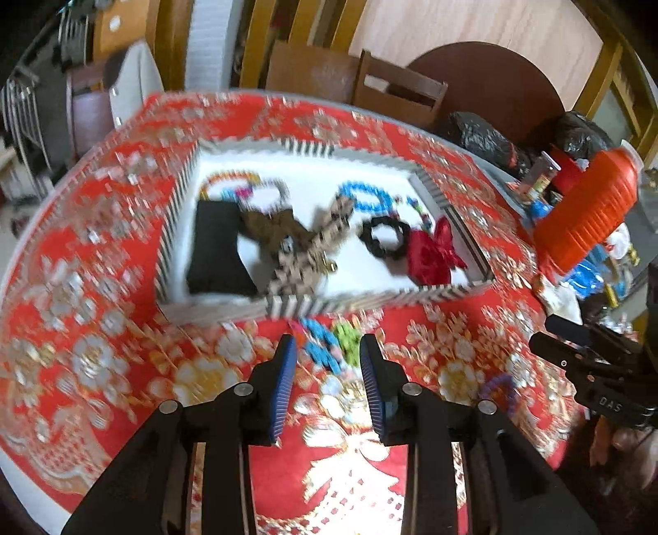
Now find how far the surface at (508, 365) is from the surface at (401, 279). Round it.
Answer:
7 in
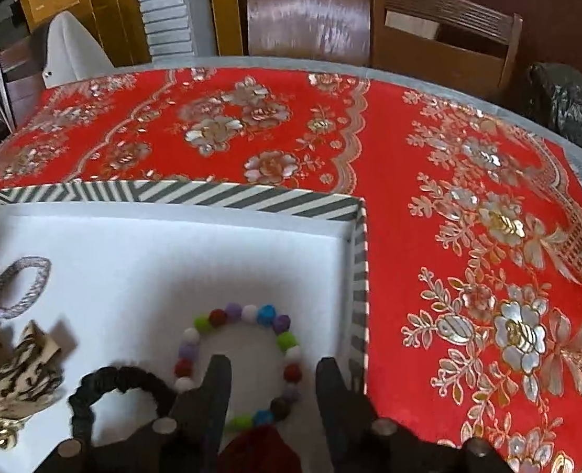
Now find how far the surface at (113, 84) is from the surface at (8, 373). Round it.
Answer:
18 in
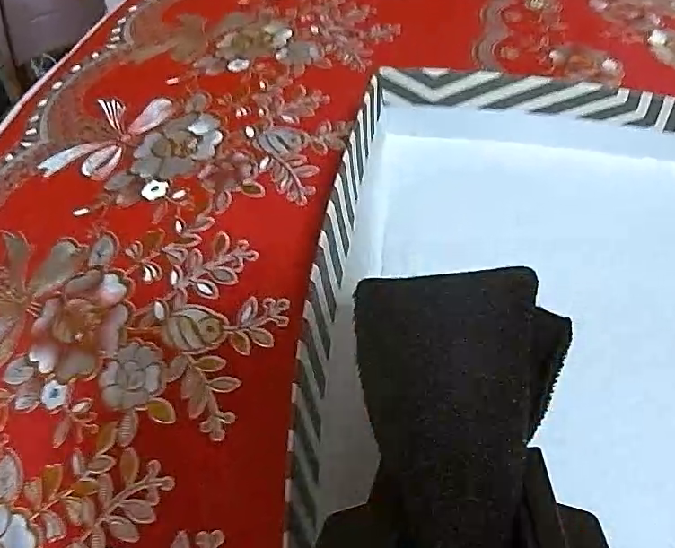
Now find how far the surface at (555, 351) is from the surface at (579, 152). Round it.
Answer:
6 in
